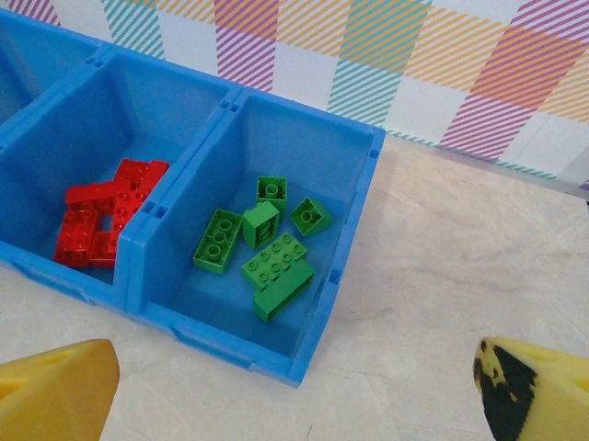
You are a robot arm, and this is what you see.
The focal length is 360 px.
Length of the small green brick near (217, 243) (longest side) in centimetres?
6.6
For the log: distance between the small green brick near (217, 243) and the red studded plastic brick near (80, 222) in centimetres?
14.2
